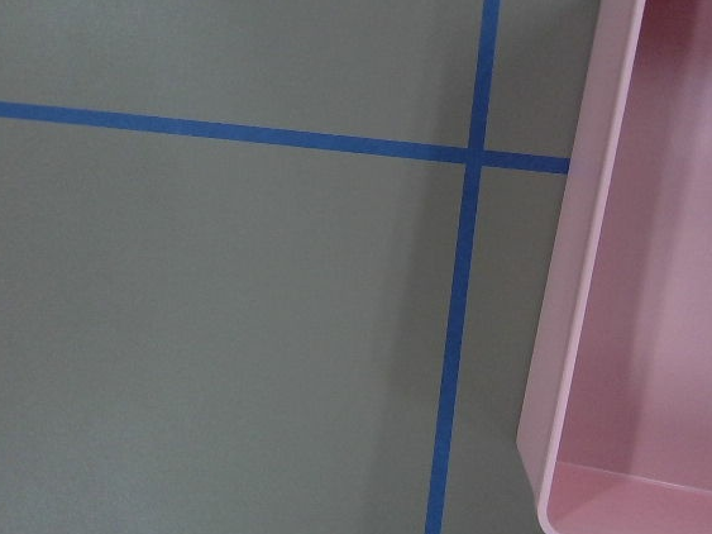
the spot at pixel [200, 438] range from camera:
0.375 m
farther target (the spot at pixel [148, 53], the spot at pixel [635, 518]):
the spot at pixel [148, 53]
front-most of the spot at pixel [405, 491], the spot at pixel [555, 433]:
the spot at pixel [555, 433]
